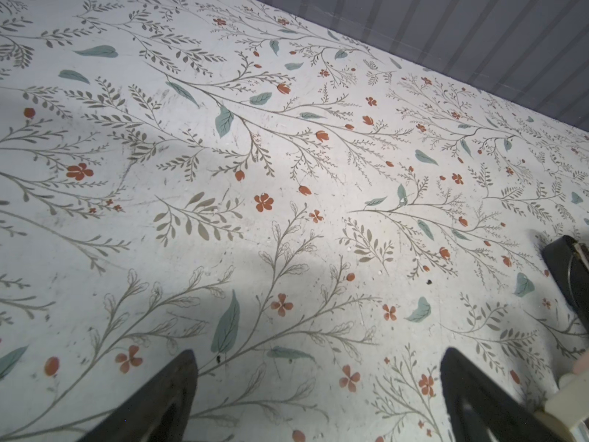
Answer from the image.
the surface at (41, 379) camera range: 0.135 m
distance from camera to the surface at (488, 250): 0.238 m
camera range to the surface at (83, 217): 0.176 m
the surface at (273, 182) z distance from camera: 0.221 m
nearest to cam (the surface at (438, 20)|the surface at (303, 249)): The surface at (303, 249)
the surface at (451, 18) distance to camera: 0.386 m
